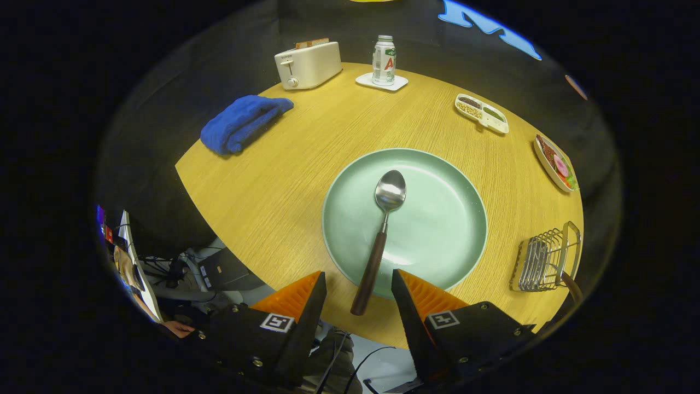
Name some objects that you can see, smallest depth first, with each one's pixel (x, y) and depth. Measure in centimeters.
1. light green plate: [438, 236], 20.3 cm
2. spoon with wooden handle: [390, 190], 22.4 cm
3. blue cloth: [239, 123], 26.7 cm
4. white divided tray: [365, 79], 41.3 cm

